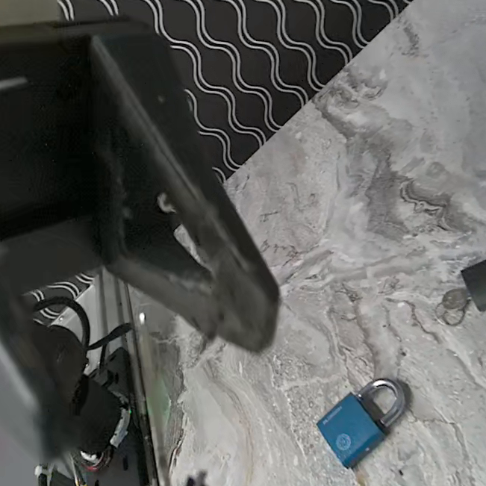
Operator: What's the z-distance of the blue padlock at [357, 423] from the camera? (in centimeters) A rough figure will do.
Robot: 34
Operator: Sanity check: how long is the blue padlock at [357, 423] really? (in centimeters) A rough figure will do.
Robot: 7
